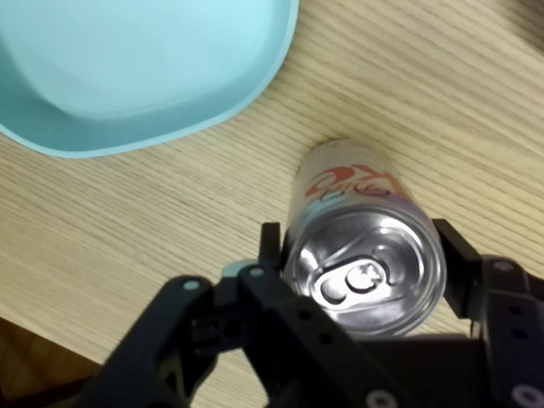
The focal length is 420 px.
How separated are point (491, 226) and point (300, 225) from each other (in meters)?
0.147

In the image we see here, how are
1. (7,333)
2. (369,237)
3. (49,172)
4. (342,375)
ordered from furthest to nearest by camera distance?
1. (7,333)
2. (49,172)
3. (369,237)
4. (342,375)

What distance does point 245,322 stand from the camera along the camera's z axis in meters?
0.118

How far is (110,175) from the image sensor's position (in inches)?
10.12

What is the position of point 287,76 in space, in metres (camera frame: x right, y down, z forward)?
(0.008, -0.069, 0.222)

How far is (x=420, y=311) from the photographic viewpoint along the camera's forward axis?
5.40 inches

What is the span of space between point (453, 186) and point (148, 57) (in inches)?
7.17

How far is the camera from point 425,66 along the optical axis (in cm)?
21.2

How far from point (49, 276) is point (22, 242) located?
29 millimetres

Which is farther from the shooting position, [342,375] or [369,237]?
[369,237]

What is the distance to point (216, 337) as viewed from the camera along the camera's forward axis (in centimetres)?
11.6

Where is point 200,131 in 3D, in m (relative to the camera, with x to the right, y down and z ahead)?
(-0.041, -0.042, 0.240)

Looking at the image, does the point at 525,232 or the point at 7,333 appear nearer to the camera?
the point at 525,232

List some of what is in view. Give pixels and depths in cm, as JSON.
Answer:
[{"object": "silver cylindrical metal can", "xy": [362, 240], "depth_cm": 13.5}]

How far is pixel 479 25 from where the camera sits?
0.664 feet

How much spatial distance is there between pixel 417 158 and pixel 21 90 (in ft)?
0.718

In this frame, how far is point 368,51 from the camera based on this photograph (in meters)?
0.213

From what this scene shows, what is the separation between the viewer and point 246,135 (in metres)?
0.237
